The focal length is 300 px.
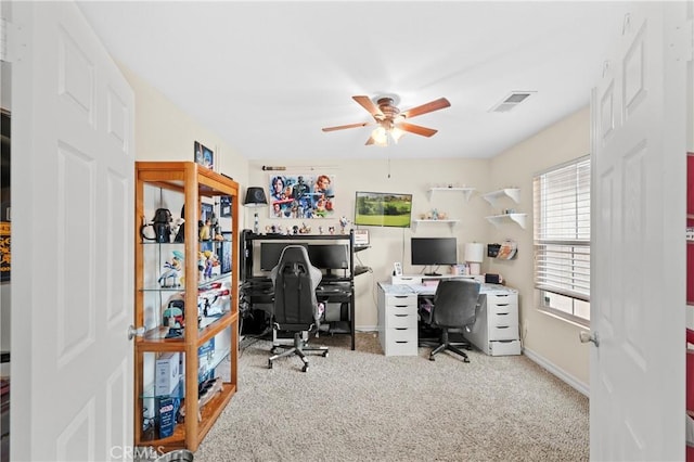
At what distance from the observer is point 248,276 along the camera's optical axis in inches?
157

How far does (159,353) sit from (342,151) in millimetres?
2862

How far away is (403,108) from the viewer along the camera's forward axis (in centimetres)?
247

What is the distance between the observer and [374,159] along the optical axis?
4.27m

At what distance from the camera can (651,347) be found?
71 centimetres

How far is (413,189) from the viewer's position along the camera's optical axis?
4273 millimetres

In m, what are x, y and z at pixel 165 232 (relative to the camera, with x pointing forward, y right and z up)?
(1.99, -1.19, -0.01)

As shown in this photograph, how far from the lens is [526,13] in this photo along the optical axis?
1.44 meters

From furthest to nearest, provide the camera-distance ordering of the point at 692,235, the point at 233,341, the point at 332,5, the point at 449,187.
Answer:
the point at 449,187, the point at 233,341, the point at 332,5, the point at 692,235

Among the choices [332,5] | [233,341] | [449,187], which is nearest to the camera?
[332,5]

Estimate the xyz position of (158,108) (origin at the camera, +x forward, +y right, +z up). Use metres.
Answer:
(2.24, -1.40, 0.90)

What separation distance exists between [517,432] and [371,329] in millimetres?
2306

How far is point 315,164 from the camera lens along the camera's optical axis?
4242 millimetres

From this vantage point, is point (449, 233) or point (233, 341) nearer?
point (233, 341)

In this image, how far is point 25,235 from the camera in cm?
69

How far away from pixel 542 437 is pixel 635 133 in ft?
6.93

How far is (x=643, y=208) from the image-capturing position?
77 cm

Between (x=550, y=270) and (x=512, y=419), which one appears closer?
(x=512, y=419)

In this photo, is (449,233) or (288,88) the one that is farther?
(449,233)

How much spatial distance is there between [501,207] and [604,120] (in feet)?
9.72

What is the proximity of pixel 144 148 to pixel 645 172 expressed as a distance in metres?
2.57

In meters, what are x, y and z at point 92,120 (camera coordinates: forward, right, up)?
(1.00, -0.84, 0.36)

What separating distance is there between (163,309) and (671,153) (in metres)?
2.54
